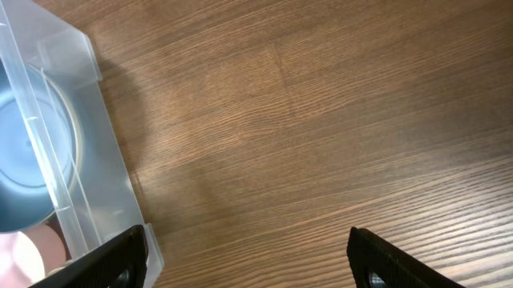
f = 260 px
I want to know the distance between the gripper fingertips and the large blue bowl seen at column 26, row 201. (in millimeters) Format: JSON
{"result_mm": 373}

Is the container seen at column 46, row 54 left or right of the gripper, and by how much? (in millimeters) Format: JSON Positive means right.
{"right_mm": -212}

